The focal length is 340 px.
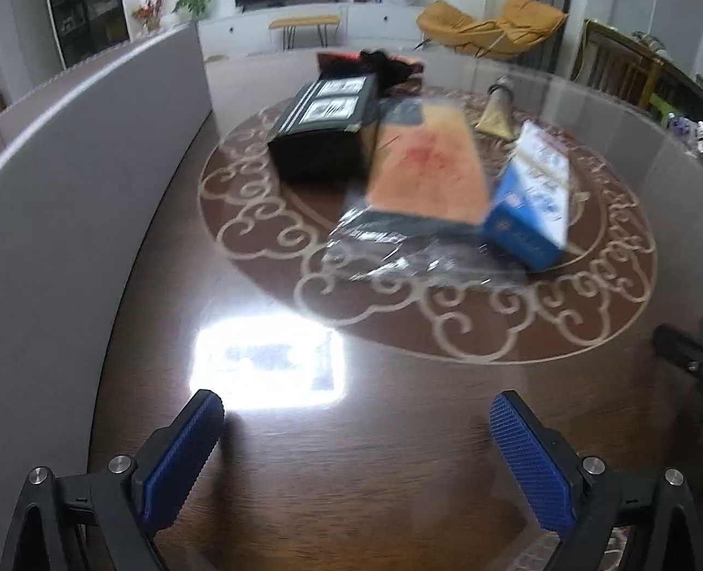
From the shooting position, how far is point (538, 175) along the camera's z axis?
6.12 inches

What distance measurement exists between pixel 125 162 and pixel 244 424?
0.534 feet

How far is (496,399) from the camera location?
104 millimetres

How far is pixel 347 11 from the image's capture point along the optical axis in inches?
75.37

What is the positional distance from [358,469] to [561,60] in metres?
2.645

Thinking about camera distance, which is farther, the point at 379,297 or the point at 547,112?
the point at 547,112

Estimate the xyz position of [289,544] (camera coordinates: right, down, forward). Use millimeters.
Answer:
(-20, 82, 83)

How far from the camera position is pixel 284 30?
2.081 m

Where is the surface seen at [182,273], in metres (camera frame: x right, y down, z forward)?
(-0.087, -0.007, 0.158)

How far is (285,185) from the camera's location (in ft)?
0.658

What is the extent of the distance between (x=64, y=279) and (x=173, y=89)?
177 millimetres

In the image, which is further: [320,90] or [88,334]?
[320,90]

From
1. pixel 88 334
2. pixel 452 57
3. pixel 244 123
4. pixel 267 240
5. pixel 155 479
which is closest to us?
pixel 155 479

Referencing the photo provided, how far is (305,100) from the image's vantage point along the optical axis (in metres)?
0.205

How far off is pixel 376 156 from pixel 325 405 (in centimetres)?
16.2

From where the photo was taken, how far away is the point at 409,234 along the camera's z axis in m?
0.168

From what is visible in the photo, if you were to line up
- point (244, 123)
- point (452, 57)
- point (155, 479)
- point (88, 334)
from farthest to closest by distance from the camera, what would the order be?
point (452, 57) → point (244, 123) → point (88, 334) → point (155, 479)

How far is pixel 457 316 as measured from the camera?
0.138 metres

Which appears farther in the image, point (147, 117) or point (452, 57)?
point (452, 57)

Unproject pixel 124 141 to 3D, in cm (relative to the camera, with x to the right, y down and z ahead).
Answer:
(-13.4, -8.6, 15.2)

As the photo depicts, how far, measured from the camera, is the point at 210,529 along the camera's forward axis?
3.33 inches

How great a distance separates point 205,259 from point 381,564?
6.19 inches

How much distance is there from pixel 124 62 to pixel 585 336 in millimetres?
292
